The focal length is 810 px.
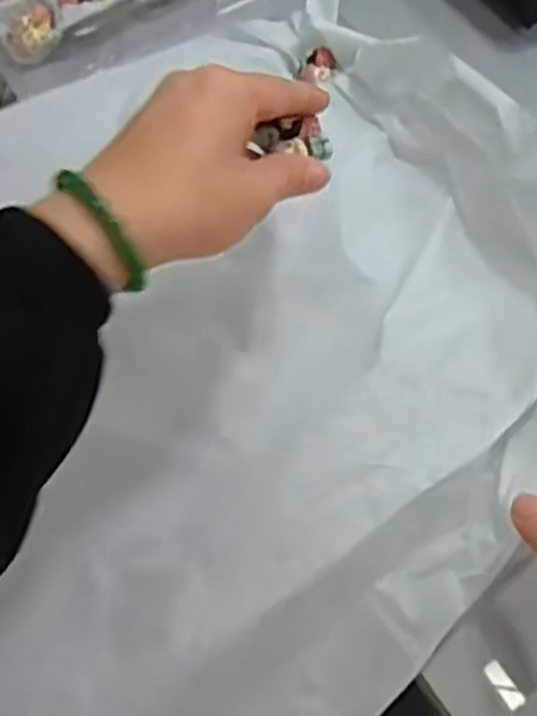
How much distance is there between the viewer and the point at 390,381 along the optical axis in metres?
0.371

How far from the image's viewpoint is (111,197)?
10.73 inches

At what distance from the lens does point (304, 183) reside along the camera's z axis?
338mm

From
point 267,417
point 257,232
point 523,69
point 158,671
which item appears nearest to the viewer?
point 158,671

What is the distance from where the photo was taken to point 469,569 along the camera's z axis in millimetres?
355

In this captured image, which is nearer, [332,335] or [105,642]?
[105,642]

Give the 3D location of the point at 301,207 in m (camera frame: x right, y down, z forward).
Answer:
(0.018, -0.082, 0.433)

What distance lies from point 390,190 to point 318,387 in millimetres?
126

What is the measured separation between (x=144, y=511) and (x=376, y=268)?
16.0 cm

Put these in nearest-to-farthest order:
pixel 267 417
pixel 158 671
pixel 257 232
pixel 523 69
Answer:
pixel 158 671 → pixel 267 417 → pixel 257 232 → pixel 523 69

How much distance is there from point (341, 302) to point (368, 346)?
3.0cm

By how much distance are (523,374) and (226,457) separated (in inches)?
5.64

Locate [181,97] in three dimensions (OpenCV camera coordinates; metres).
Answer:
(-0.032, -0.095, 0.296)

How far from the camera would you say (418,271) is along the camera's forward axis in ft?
1.329

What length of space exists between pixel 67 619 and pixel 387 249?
8.84 inches

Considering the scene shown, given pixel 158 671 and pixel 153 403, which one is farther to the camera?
pixel 153 403

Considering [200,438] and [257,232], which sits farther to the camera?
[257,232]

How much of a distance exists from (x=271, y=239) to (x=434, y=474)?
15.1 centimetres

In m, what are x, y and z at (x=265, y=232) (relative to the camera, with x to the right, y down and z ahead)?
(-0.001, -0.067, 0.428)

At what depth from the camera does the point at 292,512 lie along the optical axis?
0.352 meters

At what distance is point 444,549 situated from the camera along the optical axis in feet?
1.201

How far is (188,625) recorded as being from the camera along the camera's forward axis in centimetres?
34.2

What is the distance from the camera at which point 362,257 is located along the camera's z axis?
0.413 m
